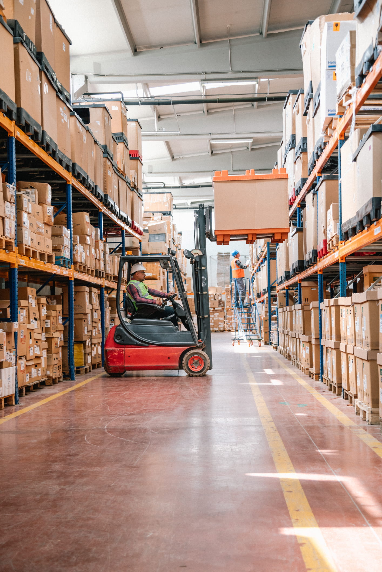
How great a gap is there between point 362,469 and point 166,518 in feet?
4.86

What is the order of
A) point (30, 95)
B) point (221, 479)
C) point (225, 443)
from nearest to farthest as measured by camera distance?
point (221, 479) < point (225, 443) < point (30, 95)

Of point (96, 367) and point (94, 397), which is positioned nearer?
point (94, 397)

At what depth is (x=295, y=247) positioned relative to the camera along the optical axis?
1001cm

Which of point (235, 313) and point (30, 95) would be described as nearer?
point (30, 95)

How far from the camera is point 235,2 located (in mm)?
12062

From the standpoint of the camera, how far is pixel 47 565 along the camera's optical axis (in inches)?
86.9

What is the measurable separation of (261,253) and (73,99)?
25.6ft

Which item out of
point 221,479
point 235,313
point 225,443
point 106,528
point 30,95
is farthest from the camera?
point 235,313

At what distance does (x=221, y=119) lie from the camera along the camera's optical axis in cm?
1903

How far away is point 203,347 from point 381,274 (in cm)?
360

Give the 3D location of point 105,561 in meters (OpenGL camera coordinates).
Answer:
(-0.37, -1.19, -2.22)

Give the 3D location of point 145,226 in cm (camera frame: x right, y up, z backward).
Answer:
(-154, 203, -1750)

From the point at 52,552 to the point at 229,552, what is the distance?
795mm

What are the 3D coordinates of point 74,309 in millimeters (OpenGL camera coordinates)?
(-2138, -435, -9445)

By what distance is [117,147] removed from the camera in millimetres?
12391

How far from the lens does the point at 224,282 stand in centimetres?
3147

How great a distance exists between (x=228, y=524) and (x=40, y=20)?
681 centimetres

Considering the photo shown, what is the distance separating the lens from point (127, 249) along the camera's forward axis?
14.9 metres

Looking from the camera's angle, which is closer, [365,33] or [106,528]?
[106,528]

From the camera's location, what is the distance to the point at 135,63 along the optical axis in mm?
13664

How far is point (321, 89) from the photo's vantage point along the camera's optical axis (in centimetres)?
655

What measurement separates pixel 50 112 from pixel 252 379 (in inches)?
197
